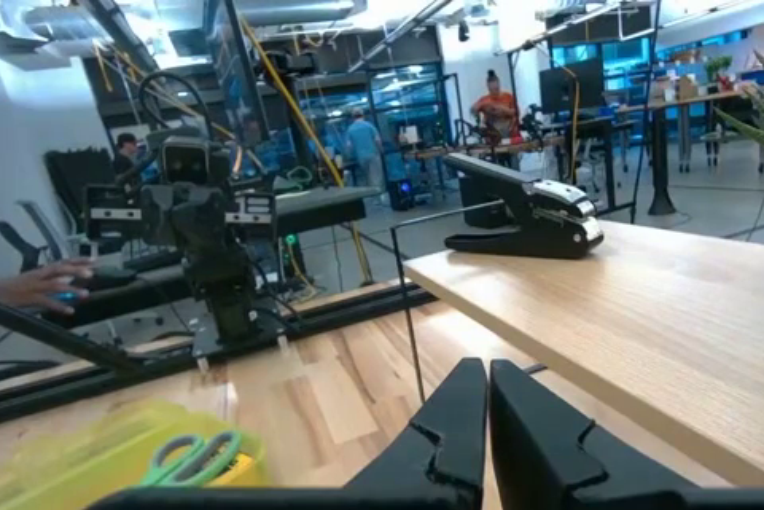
Query: The scissors located at (198, 459) — how much sideways and how much up or down to line up? Give it in meters. Number only. Use signs: + is right and down.
Result: [-0.201, +0.209]
Query: Estimate how much forward motion is left before the fingertips draw even with the scissors located at (198, 459). Give it in meters. Number only.
Result: 0.231
